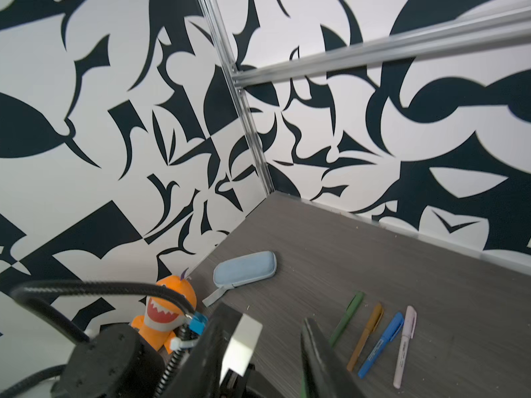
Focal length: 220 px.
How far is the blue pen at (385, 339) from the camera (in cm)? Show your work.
Actual span ≈ 13.5 cm
Endpoints: (359, 377), (402, 316)
Apparent span = √((402 − 359)² + (377 − 316)²) = 75 px
Depth = focal length × actual span / apparent span = 220 × 13.5 / 75 = 39.6 cm
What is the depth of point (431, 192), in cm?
50.5
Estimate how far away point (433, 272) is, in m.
0.483
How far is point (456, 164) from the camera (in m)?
0.442
